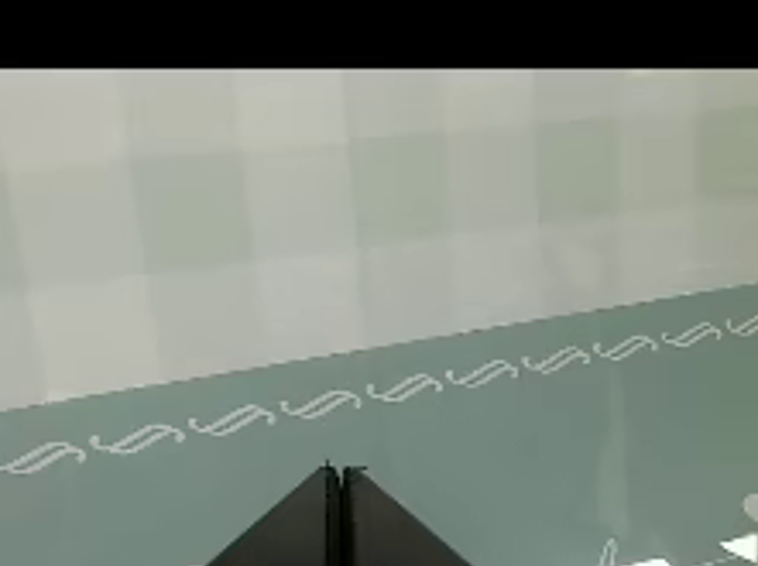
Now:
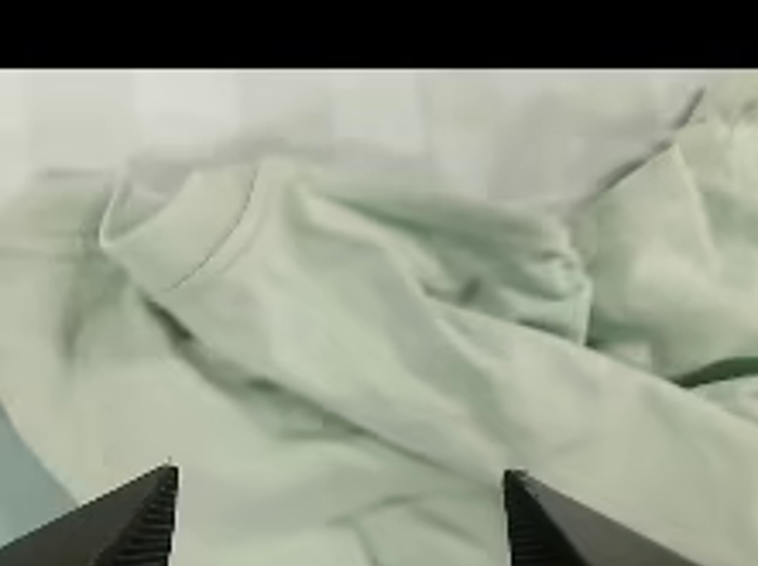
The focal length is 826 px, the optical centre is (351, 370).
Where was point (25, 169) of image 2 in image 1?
out of view
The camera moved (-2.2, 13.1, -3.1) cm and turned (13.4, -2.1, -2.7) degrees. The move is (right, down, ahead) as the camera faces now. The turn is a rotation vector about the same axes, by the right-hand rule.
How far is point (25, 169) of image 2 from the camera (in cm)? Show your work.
Match in image 1: out of view, so can't triangulate
Depth ≈ 29.1 cm
